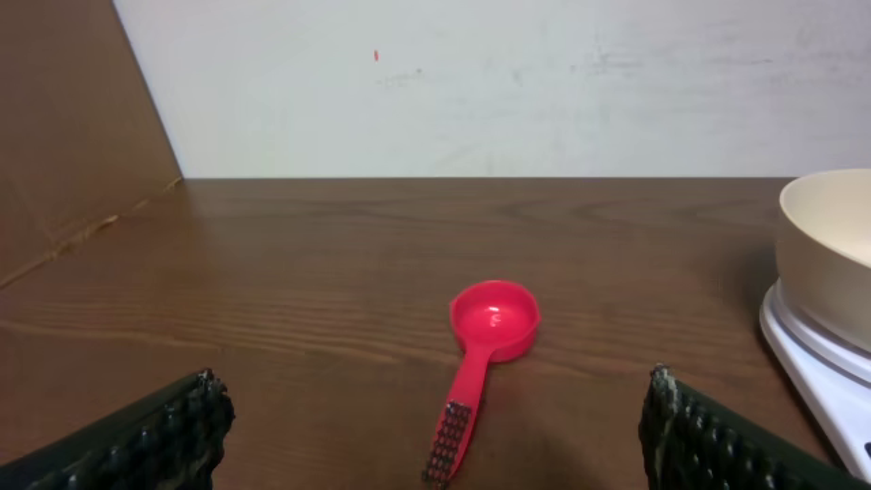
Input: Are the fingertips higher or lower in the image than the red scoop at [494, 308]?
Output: The fingertips are lower in the image.
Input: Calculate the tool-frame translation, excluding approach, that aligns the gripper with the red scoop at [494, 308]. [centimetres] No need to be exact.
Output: The sideways and vertical offset from the gripper's axis to the red scoop at [494, 308] is 4 centimetres to the right and 13 centimetres down.
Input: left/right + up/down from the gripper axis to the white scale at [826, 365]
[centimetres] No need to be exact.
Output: It's 24 centimetres to the right and 11 centimetres down.
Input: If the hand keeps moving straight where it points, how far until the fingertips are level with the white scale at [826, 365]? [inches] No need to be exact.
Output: Roughly 5 inches.
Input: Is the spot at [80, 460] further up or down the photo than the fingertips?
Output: The spot at [80, 460] is further down in the photo.
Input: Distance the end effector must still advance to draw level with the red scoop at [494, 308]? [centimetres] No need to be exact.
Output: Still 22 centimetres.
